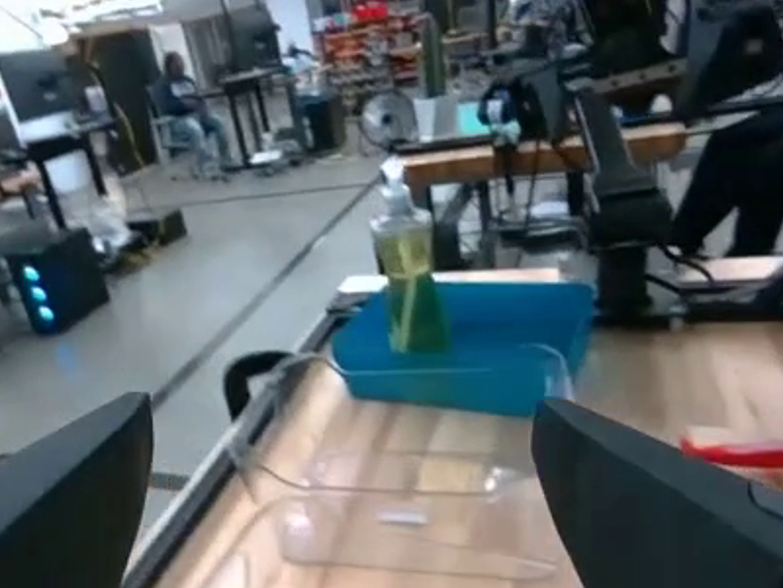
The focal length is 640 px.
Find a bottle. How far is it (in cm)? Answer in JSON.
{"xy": [404, 224], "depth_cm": 65.1}
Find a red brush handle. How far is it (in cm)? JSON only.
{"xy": [770, 453], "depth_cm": 52.0}
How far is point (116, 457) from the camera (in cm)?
8.7
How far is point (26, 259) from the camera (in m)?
3.847
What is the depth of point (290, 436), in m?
0.723
